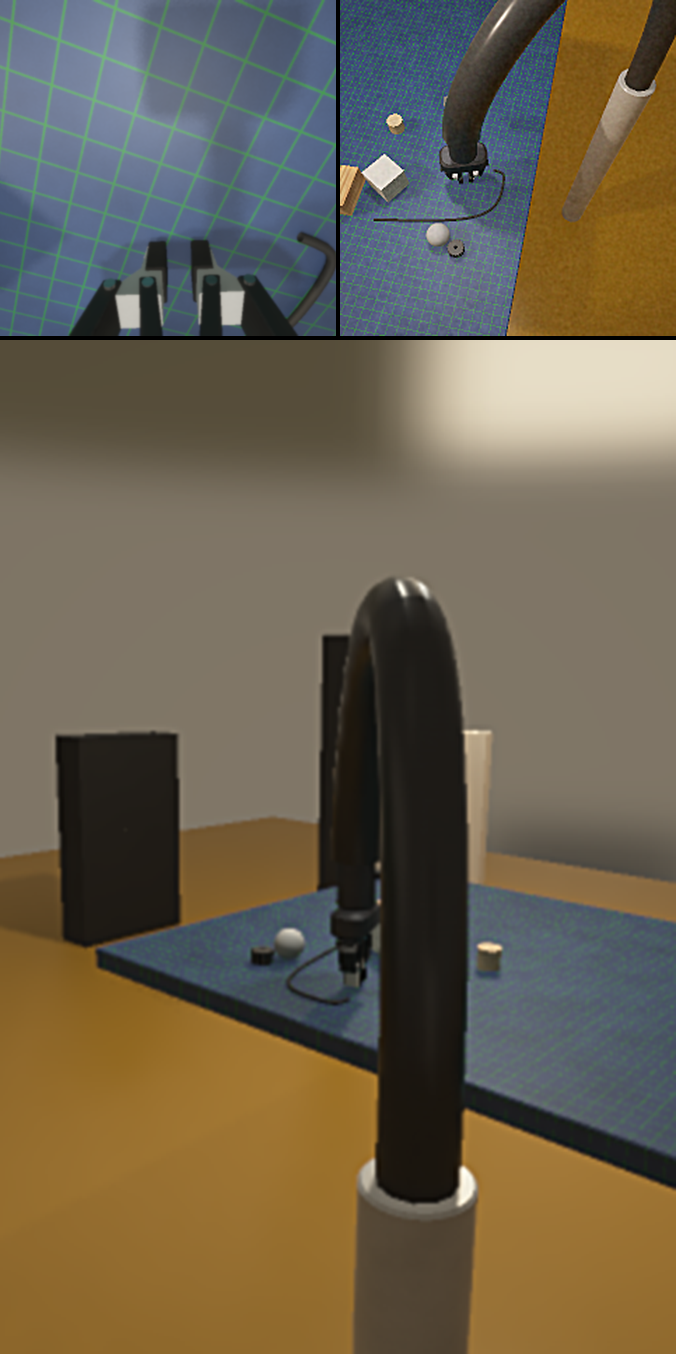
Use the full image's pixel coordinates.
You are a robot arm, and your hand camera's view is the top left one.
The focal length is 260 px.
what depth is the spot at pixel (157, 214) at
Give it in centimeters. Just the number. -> 12.7
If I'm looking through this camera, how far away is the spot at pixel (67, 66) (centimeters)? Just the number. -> 10.2
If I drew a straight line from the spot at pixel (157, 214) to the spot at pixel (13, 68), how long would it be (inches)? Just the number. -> 3.3
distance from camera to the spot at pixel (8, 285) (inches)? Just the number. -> 5.8
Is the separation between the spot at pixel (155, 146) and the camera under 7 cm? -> nope
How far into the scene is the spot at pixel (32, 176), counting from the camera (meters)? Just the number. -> 0.121
